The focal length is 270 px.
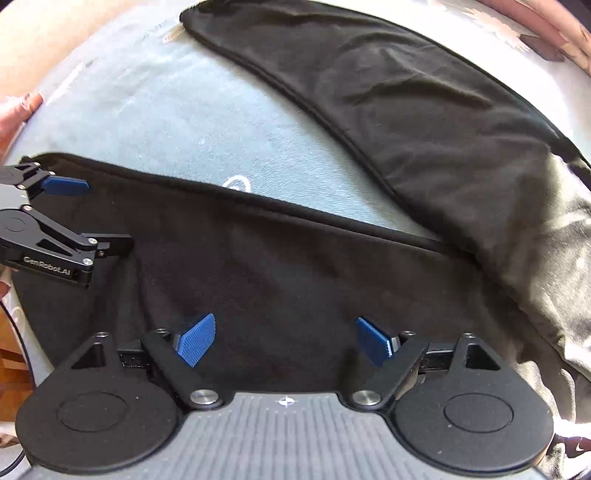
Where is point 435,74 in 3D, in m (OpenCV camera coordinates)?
(0.178, -0.224, 0.252)

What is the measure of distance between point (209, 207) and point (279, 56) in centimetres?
23.5

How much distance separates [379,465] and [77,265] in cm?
18.8

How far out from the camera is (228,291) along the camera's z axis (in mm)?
210

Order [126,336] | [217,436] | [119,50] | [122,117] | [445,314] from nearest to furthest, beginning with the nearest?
[217,436], [445,314], [126,336], [122,117], [119,50]

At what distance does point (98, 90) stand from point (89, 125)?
122 mm

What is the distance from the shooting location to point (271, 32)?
1.040 ft

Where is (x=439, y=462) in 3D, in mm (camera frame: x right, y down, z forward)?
(28, 39, 36)

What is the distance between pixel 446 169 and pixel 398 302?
132 millimetres

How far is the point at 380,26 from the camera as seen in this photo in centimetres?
29.1

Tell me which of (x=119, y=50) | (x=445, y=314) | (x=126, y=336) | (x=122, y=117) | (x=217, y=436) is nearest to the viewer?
(x=217, y=436)

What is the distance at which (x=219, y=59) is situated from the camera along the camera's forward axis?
1.033ft

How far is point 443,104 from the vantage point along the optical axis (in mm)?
237

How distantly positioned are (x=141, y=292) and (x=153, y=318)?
1.06 inches

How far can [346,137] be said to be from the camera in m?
0.24

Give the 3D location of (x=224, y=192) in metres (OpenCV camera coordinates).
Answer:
(-0.059, -0.055, 0.231)

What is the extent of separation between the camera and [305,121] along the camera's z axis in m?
0.25

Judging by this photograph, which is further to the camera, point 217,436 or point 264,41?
point 264,41

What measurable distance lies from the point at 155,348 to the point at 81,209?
29.4cm

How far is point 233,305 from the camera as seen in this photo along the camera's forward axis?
0.676 feet

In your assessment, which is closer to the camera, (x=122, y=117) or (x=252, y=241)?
(x=252, y=241)

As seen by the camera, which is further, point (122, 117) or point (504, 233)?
point (122, 117)

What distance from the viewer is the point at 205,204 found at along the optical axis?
0.764 ft
